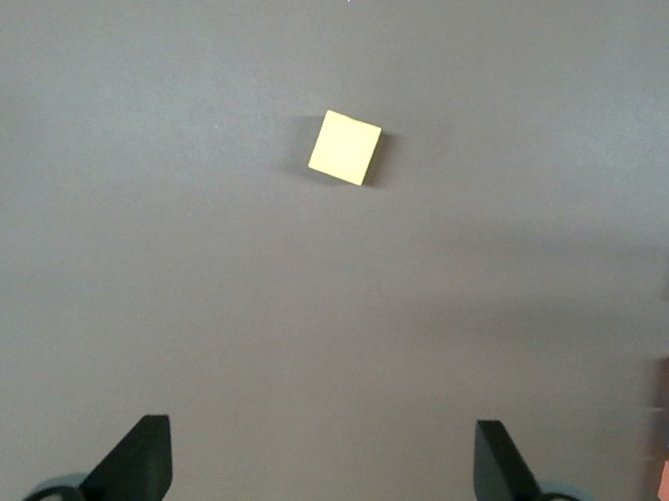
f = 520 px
fingertips to the loose yellow cube @ (345, 148) along approach axis = 38.6 cm
